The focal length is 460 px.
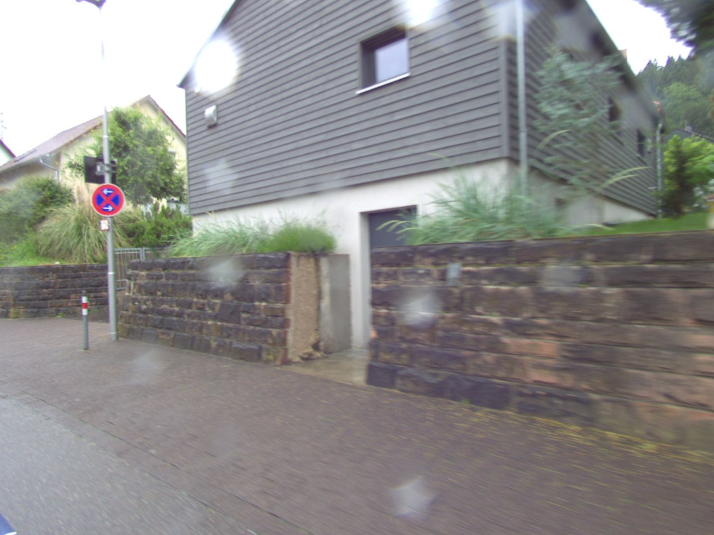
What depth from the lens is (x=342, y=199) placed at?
278 inches

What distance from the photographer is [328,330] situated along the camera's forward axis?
6.51 metres

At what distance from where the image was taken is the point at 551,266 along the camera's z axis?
12.7 feet

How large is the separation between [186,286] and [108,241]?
8190mm

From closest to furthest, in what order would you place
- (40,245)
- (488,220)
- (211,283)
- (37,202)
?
(488,220) → (211,283) → (40,245) → (37,202)

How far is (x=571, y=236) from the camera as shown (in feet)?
14.2

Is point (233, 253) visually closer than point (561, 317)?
No

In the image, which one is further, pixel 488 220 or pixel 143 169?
pixel 143 169

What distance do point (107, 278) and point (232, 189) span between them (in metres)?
7.08

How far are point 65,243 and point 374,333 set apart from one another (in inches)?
451

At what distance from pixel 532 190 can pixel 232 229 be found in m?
4.57

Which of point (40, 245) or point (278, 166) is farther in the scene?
point (40, 245)

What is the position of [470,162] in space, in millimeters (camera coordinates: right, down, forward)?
(1386, -1245, 5714)

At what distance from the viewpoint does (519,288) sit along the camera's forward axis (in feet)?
13.0

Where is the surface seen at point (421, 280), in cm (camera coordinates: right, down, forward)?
(64, 12, 463)

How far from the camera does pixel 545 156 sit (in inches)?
174

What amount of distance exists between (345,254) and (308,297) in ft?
3.46

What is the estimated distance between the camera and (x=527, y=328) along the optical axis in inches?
156

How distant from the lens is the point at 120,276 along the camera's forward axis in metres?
13.5

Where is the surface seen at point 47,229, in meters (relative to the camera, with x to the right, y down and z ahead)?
(-9.54, -1.14, 13.82)

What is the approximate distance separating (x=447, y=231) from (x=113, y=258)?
11.7m

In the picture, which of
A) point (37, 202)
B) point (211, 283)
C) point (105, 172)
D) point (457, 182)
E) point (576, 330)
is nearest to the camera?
point (576, 330)

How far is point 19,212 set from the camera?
15.1 metres
